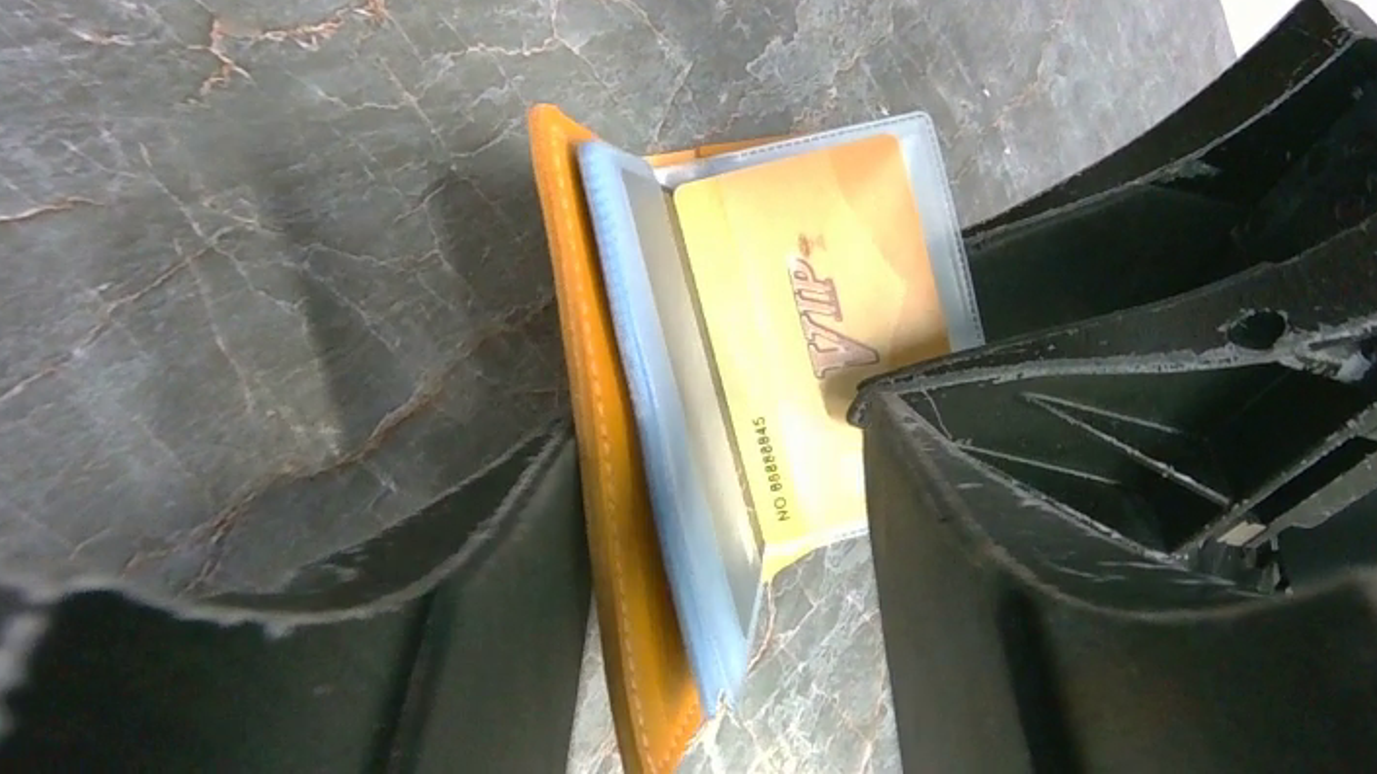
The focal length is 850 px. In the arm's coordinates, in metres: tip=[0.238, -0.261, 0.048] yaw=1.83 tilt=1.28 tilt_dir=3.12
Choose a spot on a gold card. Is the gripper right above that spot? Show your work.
Gold card: at (802, 238)
Going straight down, the gripper lands at: (702, 419)
Error right in the picture ~ 0.027 m
Error up in the picture ~ 0.042 m
Picture right, in the arm's axes = (cos(yaw), sin(yaw)) = (cos(1.83), sin(1.83)) = (-0.256, 0.967)
Picture up, in the arm's axes = (-sin(yaw), cos(yaw)) = (-0.967, -0.256)
Move = error right * picture right + error up * picture up = 0.027 * (-0.256, 0.967) + 0.042 * (-0.967, -0.256) = (-0.048, 0.015) m
Target = tip + move = (0.238, -0.261) + (-0.048, 0.015) = (0.190, -0.246) m
Length of the move = sqrt((-0.048)**2 + 0.015**2) = 0.050 m
Lined up (within 0.02 m)? 0.050 >= 0.02, so no
